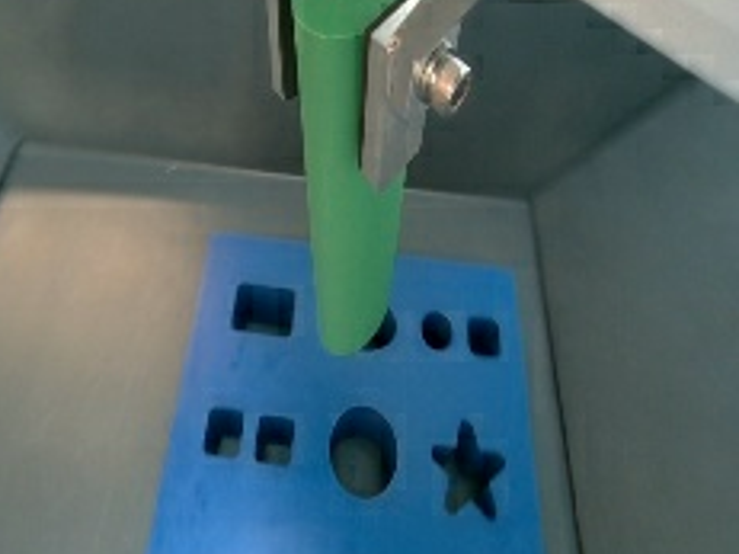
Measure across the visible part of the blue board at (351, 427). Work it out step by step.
Actual size: about 22.9 cm
Edge pixels: (174, 427), (529, 427)
Apparent size = 529 - 174 = 355 px
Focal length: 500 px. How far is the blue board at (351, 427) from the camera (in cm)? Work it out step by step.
Depth = focal length * actual size / apparent size = 500 * 22.9 / 355 = 32.3 cm
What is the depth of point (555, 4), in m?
0.364
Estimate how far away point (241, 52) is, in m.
0.413
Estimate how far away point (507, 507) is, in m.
0.301
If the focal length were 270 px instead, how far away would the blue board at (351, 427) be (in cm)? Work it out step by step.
Depth = focal length * actual size / apparent size = 270 * 22.9 / 355 = 17.4 cm
